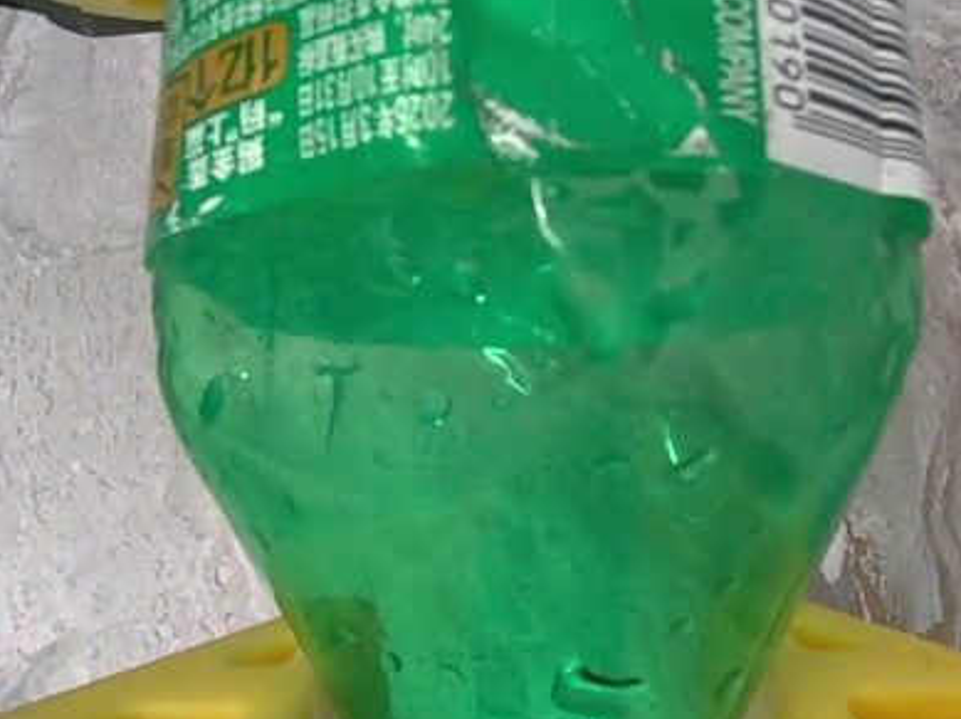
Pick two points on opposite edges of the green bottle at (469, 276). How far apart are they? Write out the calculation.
Real size ≈ 5.4 cm
Endpoints: (151, 276), (920, 276)
Apparent size = 920 - 151 = 769 px
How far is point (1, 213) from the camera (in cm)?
34.8
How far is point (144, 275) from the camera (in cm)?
33.4
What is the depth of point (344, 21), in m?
0.061
